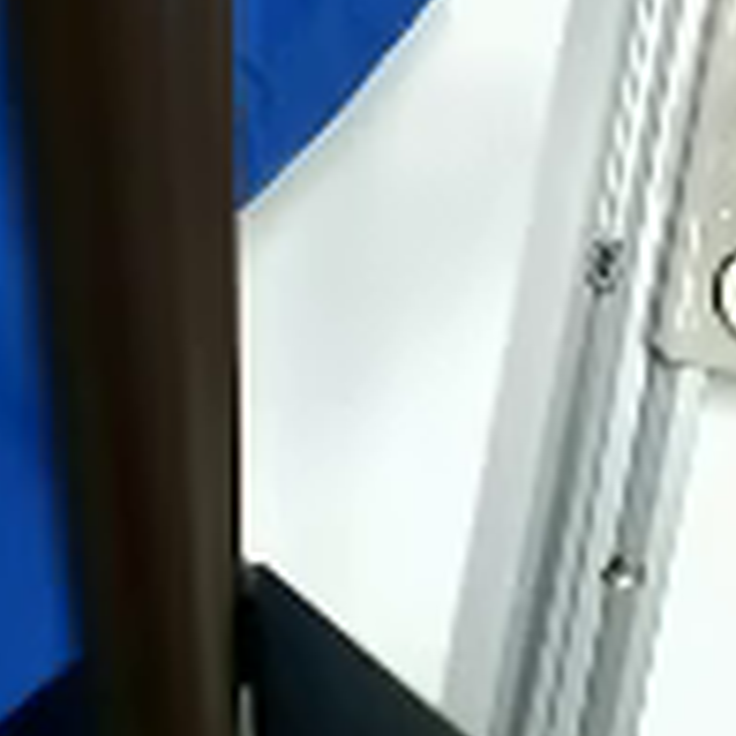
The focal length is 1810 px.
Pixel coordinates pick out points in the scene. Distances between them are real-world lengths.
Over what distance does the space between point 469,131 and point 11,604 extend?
114 mm

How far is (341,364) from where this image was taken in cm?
31.1

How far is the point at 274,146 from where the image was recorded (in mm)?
270

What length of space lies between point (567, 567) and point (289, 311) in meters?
0.073

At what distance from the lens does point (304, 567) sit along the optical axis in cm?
31.4

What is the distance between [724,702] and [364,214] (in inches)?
4.88

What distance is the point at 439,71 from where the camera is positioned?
311 millimetres

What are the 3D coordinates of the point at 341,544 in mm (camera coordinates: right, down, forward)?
(-5, 31, 316)

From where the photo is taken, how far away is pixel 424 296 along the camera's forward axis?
12.43 inches

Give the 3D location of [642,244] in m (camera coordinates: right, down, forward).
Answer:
(0.048, -0.022, 0.324)

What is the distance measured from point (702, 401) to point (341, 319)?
7.0cm

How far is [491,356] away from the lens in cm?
32.4

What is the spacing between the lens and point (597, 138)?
325 millimetres

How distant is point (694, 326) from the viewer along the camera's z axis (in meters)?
0.324

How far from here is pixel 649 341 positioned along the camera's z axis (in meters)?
0.327

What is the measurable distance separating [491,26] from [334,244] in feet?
0.154

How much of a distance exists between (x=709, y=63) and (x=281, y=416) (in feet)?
0.314

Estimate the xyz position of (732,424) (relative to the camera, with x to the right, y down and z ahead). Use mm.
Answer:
(68, 11, 346)
